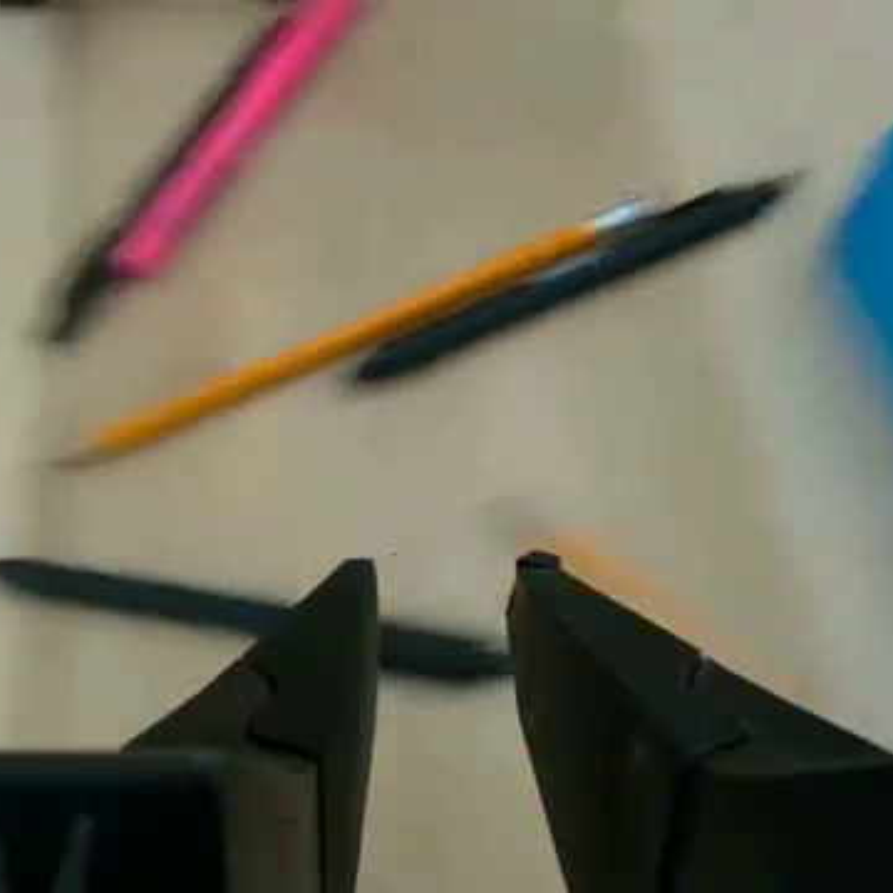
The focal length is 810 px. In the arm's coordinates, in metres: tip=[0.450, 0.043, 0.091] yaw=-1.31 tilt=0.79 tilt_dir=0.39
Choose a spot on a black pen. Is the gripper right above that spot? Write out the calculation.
Black pen: at (730, 207)
Going straight down, the gripper lands at: (450, 689)
Offset right in the picture: about 0.086 m
Offset up in the picture: about 0.133 m
Picture right, in the arm's axes = (cos(yaw), sin(yaw)) = (cos(-1.31), sin(-1.31)) = (0.258, -0.966)
Picture up, in the arm's axes = (-sin(yaw), cos(yaw)) = (0.966, 0.258)
Move = offset right * picture right + offset up * picture up = 0.086 * (0.258, -0.966) + 0.133 * (0.966, 0.258) = (0.151, -0.049) m
Target = tip + move = (0.450, 0.043) + (0.151, -0.049) = (0.601, -0.006) m
Length of the move = sqrt(0.151^2 + (-0.049)^2) = 0.159 m
Lined up (within 0.02 m)? 0.159 >= 0.02, so no
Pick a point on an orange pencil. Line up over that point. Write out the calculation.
Orange pencil: at (162, 420)
Going straight down, the gripper lands at: (450, 689)
Offset right in the picture: about -0.076 m
Offset up in the picture: about 0.071 m
Picture right, in the arm's axes = (cos(yaw), sin(yaw)) = (cos(-1.31), sin(-1.31)) = (0.258, -0.966)
Picture up, in the arm's axes = (-sin(yaw), cos(yaw)) = (0.966, 0.258)
Move = offset right * picture right + offset up * picture up = -0.076 * (0.258, -0.966) + 0.071 * (0.966, 0.258) = (0.049, 0.092) m
Target = tip + move = (0.450, 0.043) + (0.049, 0.092) = (0.499, 0.135) m
Length of the move = sqrt(0.049^2 + 0.092^2) = 0.104 m
Lined up to begin with (within 0.02 m)? 0.104 >= 0.02, so no
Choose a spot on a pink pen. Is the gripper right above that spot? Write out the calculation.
Pink pen: at (234, 147)
Going straight down, the gripper lands at: (450, 689)
Offset right in the picture: about -0.061 m
Offset up in the picture: about 0.163 m
Picture right, in the arm's axes = (cos(yaw), sin(yaw)) = (cos(-1.31), sin(-1.31)) = (0.258, -0.966)
Picture up, in the arm's axes = (-sin(yaw), cos(yaw)) = (0.966, 0.258)
Move = offset right * picture right + offset up * picture up = -0.061 * (0.258, -0.966) + 0.163 * (0.966, 0.258) = (0.142, 0.101) m
Target = tip + move = (0.450, 0.043) + (0.142, 0.101) = (0.592, 0.144) m
Length of the move = sqrt(0.142^2 + 0.101^2) = 0.174 m
Lined up (within 0.02 m)? 0.174 >= 0.02, so no
